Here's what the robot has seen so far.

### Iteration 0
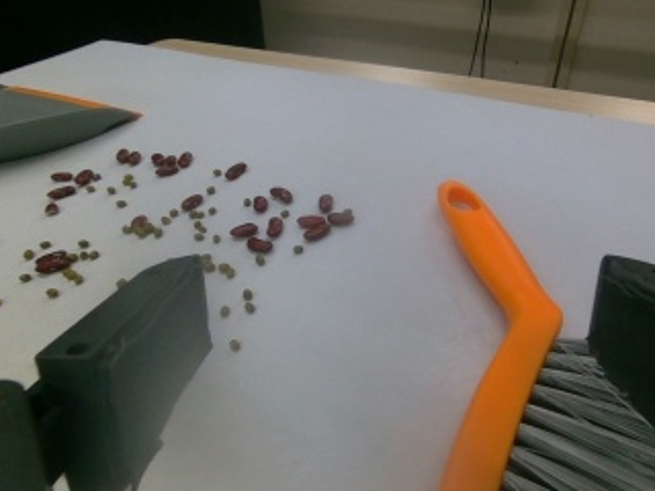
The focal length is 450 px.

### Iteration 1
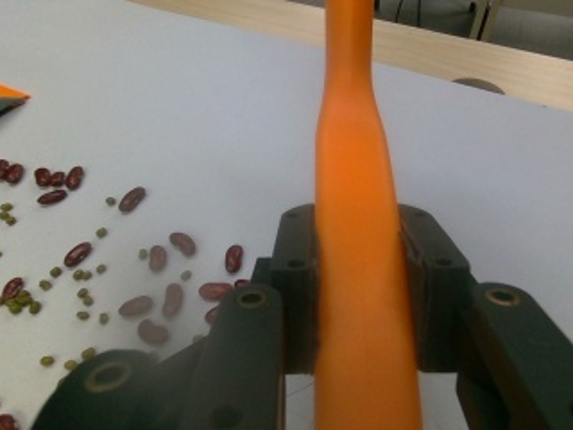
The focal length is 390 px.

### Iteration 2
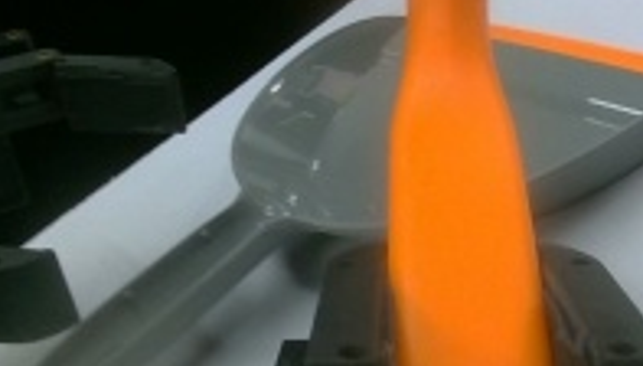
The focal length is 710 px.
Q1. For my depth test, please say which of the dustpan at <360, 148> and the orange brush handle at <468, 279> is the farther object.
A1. The dustpan.

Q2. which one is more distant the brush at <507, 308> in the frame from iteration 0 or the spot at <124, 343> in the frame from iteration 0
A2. The brush at <507, 308> in the frame from iteration 0.

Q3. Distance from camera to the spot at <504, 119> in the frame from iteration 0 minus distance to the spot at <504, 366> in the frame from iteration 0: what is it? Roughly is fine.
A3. 185 millimeters.

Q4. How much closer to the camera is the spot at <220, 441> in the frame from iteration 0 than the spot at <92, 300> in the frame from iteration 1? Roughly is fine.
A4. 36 millimeters.

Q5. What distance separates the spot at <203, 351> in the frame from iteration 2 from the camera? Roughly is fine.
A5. 266 millimeters.

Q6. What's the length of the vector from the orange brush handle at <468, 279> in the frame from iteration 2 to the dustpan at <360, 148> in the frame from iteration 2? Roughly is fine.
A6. 231 millimeters.

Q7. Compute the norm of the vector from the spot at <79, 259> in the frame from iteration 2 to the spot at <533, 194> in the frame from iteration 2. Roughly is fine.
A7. 234 millimeters.

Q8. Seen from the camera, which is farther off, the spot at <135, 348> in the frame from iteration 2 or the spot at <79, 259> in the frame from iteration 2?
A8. The spot at <79, 259> in the frame from iteration 2.

